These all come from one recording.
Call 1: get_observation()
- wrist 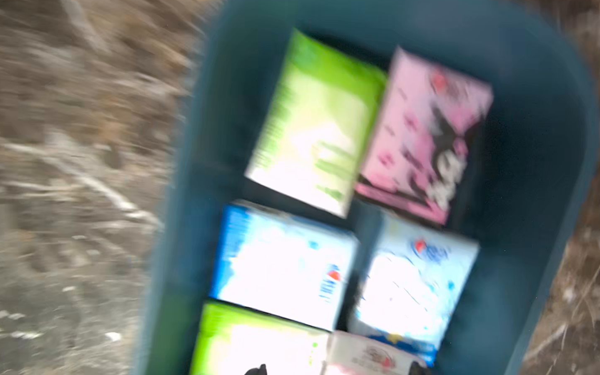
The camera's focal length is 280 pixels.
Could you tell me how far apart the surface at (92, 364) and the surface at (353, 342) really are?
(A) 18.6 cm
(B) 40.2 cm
A

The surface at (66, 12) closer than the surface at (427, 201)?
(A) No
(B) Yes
A

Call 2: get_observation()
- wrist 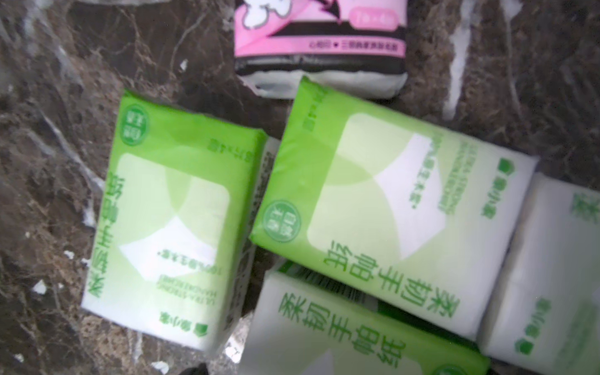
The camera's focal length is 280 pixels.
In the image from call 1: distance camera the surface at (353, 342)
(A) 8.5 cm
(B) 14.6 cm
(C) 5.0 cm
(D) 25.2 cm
B

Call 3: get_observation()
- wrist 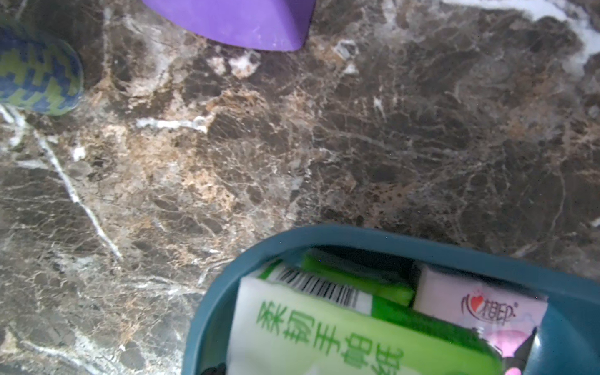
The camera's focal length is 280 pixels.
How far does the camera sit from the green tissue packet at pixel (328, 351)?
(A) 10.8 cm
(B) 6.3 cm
B

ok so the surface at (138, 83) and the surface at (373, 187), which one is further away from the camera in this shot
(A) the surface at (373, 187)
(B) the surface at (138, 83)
B

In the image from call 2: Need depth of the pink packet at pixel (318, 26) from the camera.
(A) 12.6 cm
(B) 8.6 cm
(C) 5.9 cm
B

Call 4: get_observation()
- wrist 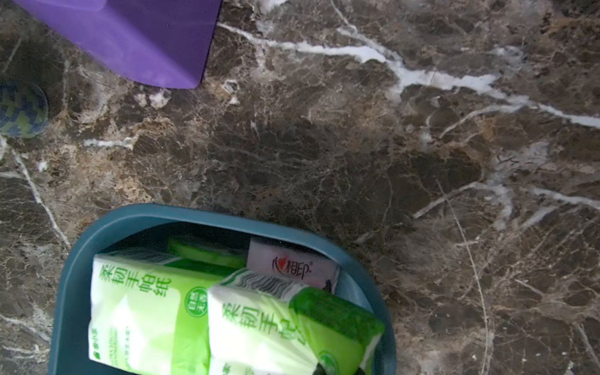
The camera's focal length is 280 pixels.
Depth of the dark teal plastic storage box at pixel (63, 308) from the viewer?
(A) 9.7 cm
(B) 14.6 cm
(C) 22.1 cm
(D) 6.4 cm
B

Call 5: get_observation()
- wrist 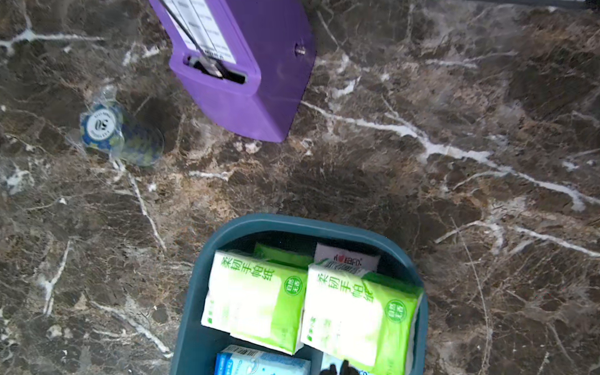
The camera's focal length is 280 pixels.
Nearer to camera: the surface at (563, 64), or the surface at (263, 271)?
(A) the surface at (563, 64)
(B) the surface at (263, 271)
B

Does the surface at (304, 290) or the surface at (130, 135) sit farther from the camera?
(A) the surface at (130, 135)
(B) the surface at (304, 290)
A

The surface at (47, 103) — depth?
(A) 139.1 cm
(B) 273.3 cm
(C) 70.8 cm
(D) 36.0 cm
D

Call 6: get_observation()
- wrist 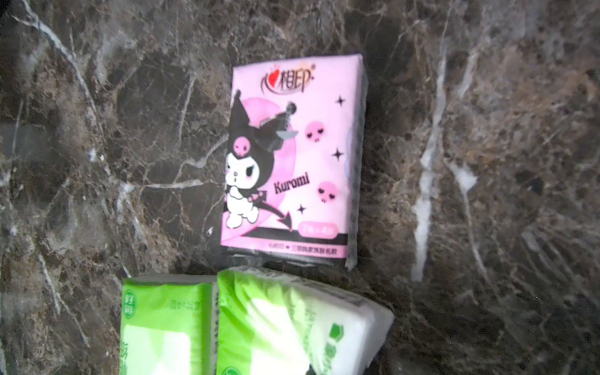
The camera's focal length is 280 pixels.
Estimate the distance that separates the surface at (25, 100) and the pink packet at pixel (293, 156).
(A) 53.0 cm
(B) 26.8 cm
B

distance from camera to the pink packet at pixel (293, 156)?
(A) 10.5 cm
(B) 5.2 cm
A

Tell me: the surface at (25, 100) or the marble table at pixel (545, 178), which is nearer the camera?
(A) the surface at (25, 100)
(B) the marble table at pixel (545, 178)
B

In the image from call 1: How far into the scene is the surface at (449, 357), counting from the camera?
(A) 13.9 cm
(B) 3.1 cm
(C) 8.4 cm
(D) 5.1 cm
A

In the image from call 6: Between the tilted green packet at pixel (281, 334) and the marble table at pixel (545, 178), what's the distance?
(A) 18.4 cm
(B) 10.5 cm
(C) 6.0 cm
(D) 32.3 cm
B

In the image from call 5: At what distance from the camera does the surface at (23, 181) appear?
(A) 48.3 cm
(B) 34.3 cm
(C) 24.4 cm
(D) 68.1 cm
B

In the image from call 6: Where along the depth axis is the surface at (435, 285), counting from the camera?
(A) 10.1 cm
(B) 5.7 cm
A

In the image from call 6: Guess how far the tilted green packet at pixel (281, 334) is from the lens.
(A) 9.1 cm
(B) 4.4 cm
A

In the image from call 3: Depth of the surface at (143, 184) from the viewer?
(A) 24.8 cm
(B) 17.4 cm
B

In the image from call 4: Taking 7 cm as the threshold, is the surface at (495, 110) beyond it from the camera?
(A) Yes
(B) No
A

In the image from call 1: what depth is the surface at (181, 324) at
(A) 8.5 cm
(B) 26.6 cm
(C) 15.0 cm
C

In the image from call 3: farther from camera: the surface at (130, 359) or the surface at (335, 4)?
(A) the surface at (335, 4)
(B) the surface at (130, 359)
B

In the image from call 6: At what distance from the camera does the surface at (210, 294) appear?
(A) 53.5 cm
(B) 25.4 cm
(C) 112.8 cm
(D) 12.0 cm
D

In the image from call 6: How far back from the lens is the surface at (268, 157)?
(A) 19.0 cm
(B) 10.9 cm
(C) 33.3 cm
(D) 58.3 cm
B

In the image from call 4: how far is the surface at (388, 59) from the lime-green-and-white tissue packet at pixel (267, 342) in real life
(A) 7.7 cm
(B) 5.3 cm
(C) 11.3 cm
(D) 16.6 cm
D

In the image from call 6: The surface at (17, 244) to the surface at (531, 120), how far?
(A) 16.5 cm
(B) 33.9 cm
B

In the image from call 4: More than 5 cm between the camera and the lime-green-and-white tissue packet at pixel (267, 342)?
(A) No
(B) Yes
B

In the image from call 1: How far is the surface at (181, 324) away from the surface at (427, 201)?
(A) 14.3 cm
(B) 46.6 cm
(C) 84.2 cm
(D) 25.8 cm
A

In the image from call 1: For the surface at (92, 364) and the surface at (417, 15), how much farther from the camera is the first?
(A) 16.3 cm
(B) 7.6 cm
B

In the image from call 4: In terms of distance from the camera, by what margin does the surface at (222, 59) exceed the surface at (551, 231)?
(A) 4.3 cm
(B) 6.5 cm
B

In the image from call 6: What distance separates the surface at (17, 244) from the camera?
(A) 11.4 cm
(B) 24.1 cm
B

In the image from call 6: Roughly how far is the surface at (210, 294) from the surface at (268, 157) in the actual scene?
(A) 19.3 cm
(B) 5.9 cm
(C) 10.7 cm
B

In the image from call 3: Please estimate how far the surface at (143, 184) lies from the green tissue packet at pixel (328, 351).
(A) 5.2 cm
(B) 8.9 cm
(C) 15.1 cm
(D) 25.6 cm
C

